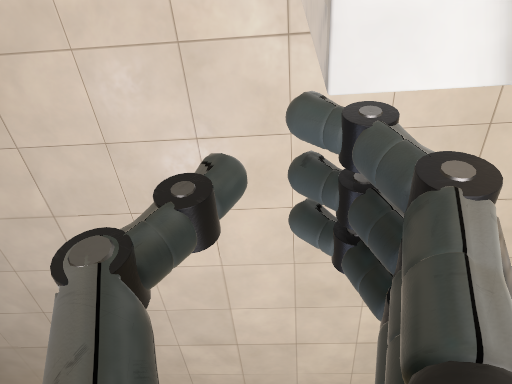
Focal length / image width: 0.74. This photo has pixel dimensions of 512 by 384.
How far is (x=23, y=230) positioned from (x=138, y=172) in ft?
1.912

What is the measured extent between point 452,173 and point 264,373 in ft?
7.519

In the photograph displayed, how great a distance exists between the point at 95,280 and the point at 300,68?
1073mm

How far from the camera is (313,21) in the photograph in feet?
0.880

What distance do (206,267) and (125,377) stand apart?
1.575 m

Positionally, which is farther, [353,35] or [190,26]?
[190,26]

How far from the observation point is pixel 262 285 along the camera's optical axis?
1662 millimetres

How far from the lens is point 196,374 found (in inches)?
84.98

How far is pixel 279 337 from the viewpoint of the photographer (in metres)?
1.904

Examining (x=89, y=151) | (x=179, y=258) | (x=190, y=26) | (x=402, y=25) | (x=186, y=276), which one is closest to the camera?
(x=179, y=258)

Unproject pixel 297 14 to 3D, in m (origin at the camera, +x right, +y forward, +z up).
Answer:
(0.107, 0.990, 0.457)

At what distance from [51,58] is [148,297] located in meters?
1.197

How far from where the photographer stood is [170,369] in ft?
6.999

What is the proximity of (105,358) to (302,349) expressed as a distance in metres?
2.069

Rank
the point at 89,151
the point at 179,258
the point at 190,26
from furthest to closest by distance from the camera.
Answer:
the point at 89,151 > the point at 190,26 > the point at 179,258

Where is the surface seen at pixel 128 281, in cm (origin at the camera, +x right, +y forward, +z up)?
(-2.8, 8.6, -2.0)

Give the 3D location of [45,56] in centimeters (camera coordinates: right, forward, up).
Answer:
(-59.0, 107.8, 38.0)

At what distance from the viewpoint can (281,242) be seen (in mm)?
1498

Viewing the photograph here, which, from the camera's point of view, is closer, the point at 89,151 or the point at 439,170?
the point at 439,170

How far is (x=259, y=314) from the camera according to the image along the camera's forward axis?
1.792m

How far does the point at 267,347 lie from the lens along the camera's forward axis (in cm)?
196.4

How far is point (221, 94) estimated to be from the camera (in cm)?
113.0

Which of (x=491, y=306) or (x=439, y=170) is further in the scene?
(x=439, y=170)
